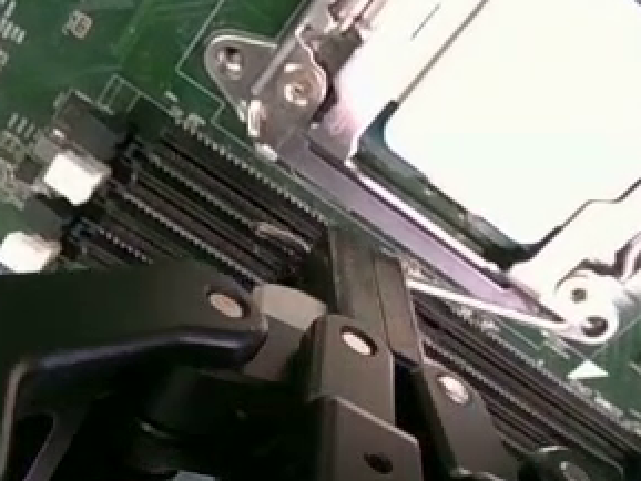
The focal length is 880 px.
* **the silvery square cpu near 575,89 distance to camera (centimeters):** 15.6
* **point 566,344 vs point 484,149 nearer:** point 484,149
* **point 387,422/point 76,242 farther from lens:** point 76,242
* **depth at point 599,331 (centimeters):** 19.0
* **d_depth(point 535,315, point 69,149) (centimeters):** 3.1
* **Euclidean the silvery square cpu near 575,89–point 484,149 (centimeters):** 1.8
